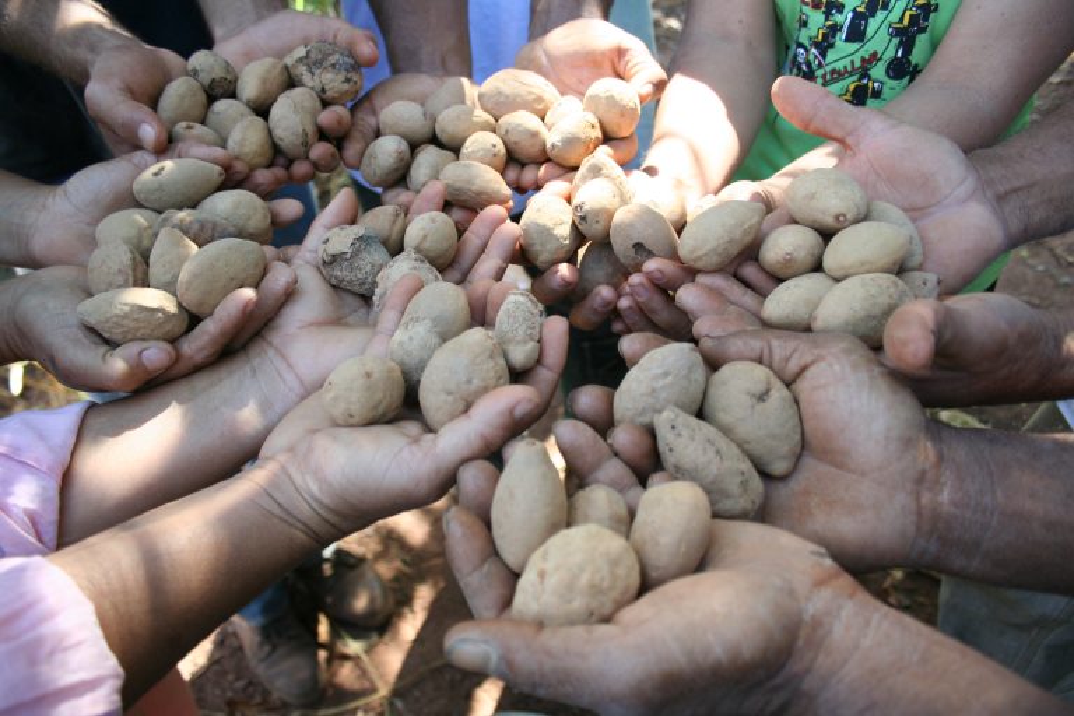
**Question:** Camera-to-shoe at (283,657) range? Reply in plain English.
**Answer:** About 53.4 in from the camera.

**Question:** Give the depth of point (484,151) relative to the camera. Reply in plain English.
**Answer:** Looks like 48.3 in.

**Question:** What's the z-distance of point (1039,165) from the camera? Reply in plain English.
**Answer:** About 43.0 in from the camera.

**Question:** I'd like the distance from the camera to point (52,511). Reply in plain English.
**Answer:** The camera is 35.8 in from point (52,511).

